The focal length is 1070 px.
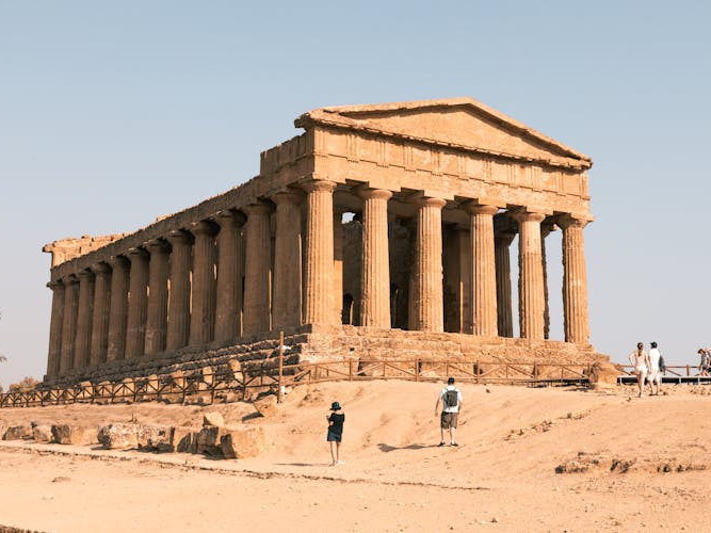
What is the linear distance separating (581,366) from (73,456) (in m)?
19.5

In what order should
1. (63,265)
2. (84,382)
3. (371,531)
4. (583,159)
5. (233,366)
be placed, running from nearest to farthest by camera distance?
1. (371,531)
2. (233,366)
3. (583,159)
4. (84,382)
5. (63,265)

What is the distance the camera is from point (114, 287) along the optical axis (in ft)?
200

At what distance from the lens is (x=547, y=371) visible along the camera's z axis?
134ft

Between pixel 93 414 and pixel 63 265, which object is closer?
pixel 93 414

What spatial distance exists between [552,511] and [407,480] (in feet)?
15.1

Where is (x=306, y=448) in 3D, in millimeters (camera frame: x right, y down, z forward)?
(-1237, 4588, 27019)

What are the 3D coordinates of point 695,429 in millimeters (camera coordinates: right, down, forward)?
(6632, 3171, 20772)

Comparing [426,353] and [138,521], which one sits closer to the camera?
[138,521]

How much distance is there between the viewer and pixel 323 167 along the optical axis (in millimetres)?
42021

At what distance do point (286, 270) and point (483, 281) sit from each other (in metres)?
8.49

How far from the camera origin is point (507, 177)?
47101 mm

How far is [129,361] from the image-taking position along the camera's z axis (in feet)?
184

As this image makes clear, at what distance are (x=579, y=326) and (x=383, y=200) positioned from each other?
11273mm

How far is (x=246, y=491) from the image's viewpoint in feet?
69.2

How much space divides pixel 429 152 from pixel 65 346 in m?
32.3

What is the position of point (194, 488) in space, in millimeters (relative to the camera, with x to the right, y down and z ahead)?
(-3306, 4565, 22015)

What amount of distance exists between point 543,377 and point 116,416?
15417 millimetres

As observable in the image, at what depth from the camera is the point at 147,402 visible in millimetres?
40986

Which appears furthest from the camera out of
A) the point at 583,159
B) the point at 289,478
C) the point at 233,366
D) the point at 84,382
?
the point at 84,382

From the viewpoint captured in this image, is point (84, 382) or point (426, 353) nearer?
point (426, 353)

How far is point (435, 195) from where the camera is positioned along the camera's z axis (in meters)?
44.8

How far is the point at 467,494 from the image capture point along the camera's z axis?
1873 centimetres
